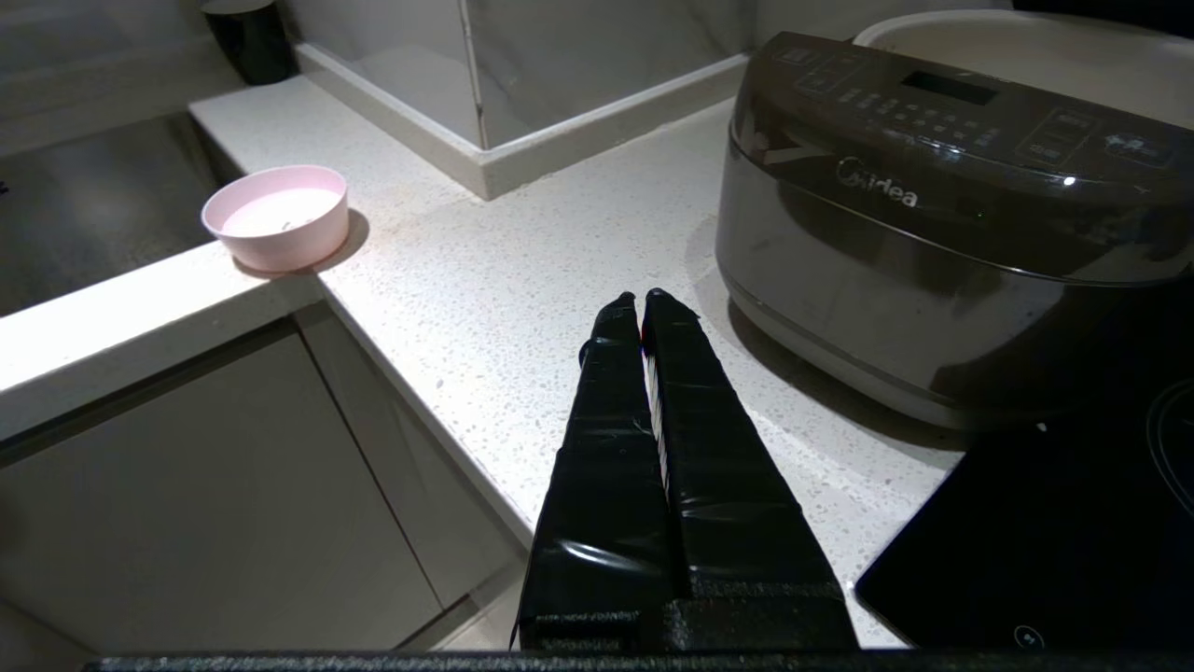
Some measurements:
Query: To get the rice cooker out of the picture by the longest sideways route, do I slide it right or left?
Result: left
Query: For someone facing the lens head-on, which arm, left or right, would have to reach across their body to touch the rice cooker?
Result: right
